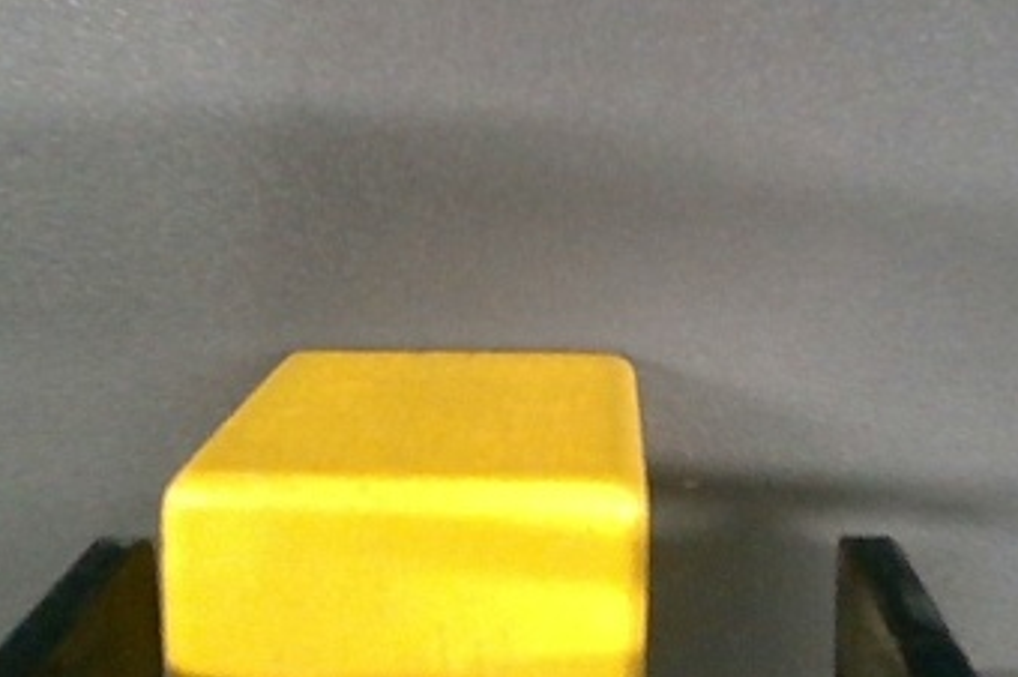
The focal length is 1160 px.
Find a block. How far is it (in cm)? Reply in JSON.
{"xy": [405, 540], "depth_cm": 11.1}
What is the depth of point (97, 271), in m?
0.166
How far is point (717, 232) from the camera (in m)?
0.163
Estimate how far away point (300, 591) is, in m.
0.112
